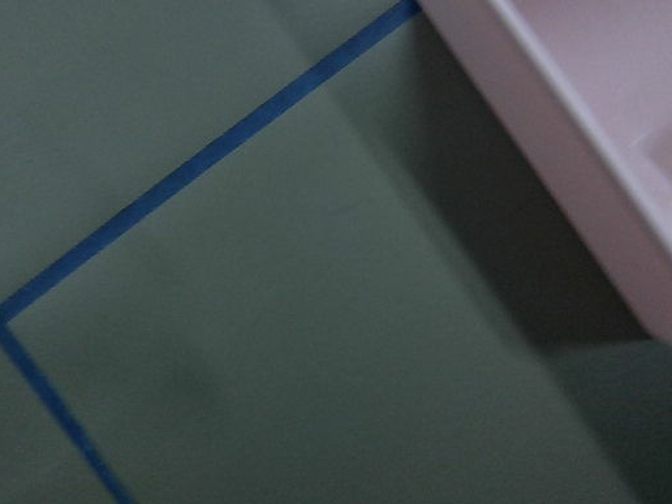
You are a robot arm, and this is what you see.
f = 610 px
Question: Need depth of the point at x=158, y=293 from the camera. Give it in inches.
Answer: 12.3 inches

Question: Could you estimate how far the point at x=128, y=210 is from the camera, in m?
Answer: 0.310 metres

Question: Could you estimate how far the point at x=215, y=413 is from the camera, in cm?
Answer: 31.4 centimetres

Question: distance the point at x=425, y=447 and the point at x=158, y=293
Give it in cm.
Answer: 15.8 centimetres

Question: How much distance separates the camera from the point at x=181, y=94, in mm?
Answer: 309 millimetres

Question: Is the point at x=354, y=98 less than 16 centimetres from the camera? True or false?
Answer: False

